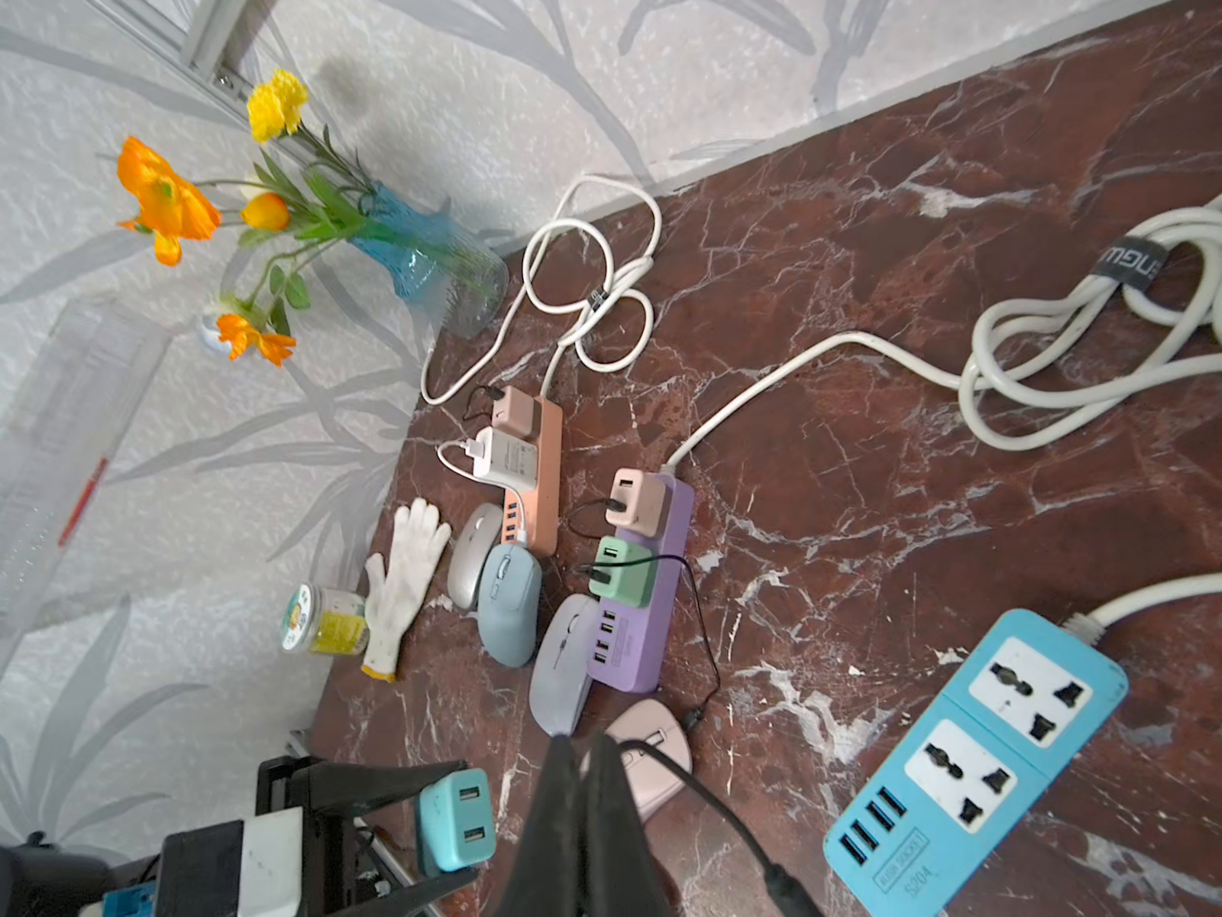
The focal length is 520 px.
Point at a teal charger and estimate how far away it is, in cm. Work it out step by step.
Pixel: (456, 818)
Edges: (416, 827), (493, 817)
Size in the image = sqrt((493 - 416)^2 + (827 - 817)^2) = 78 px
Physical size: about 4.1 cm
Distance = focal length * physical size / size in the image = 520 * 4.1 / 78 = 27.3 cm
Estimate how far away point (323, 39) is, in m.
0.568
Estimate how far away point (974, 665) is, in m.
0.259
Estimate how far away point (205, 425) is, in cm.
66.2
